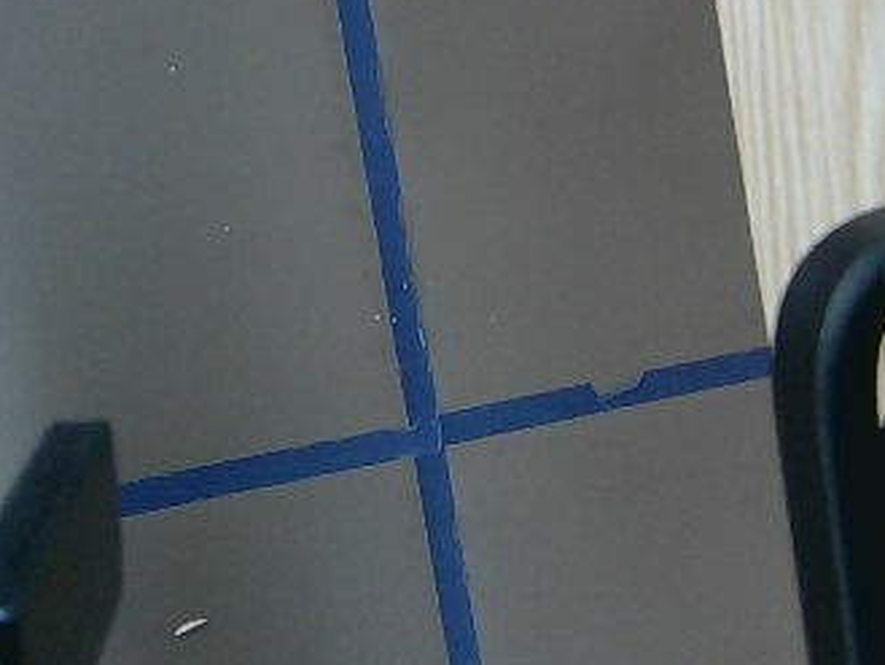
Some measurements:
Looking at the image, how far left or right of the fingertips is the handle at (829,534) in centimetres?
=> 3.7 to the right
